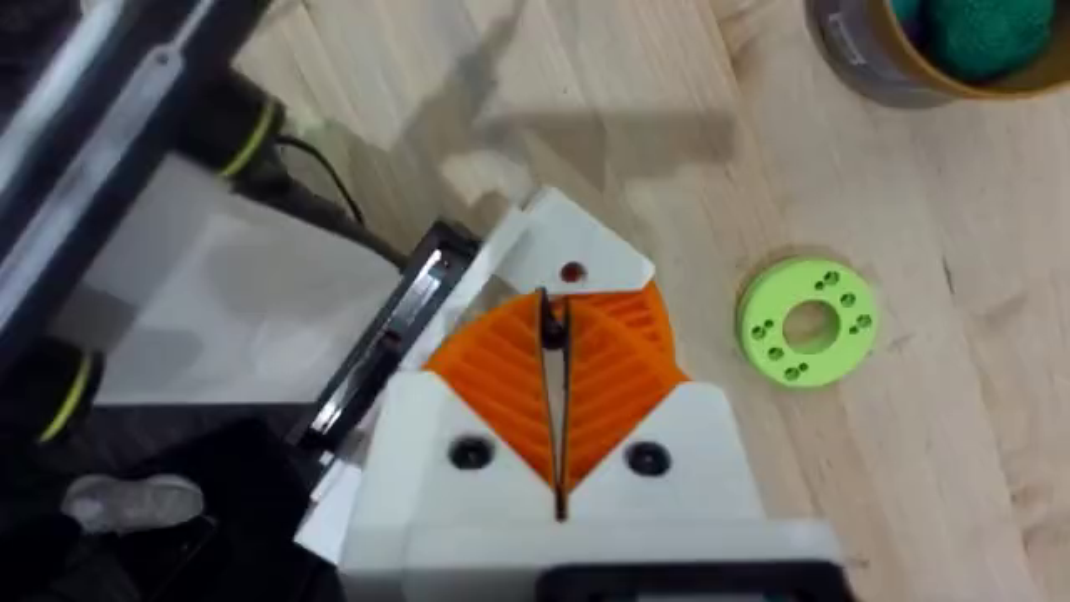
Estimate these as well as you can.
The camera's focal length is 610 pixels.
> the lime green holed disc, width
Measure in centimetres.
8.9
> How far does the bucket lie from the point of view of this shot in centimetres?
31.7
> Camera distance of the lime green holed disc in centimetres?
40.8
